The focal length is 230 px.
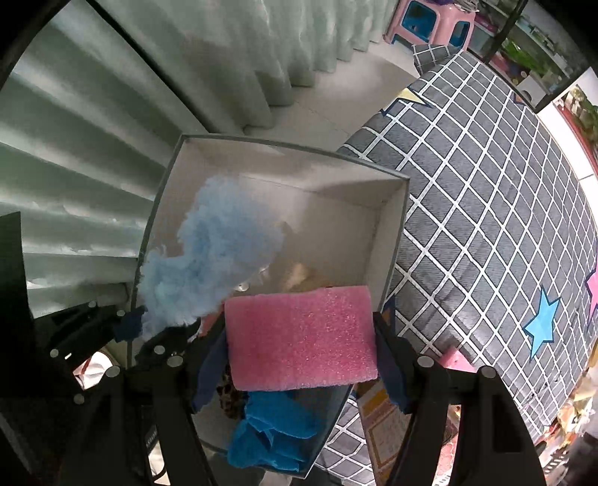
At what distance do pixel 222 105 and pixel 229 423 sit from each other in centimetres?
88.2

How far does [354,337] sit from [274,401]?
125mm

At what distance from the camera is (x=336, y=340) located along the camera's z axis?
100 mm

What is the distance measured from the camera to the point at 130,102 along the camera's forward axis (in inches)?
14.33

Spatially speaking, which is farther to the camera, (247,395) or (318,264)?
(318,264)

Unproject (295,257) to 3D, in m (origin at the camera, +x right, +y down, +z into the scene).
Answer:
(-0.006, 0.003, 0.255)

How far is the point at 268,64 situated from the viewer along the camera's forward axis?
60.1cm

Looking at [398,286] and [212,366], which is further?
[398,286]

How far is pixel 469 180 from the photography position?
0.24 meters

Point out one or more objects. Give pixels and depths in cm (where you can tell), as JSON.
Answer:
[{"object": "pink stool", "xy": [429, 26]}, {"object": "checked mat", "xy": [486, 194], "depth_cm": 24.2}, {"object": "pink sponge", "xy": [299, 336], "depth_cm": 10.0}, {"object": "blue cloth", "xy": [269, 429], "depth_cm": 15.8}]

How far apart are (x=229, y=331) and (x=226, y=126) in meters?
0.87

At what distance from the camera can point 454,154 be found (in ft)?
0.81

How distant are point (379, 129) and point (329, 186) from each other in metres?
0.12

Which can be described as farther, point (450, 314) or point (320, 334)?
point (450, 314)

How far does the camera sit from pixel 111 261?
0.71 metres

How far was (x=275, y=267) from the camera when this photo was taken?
10.07 inches

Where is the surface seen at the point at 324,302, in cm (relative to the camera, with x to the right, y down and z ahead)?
(1.1, 2.2, 10.5)

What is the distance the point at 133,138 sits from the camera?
1.517 feet
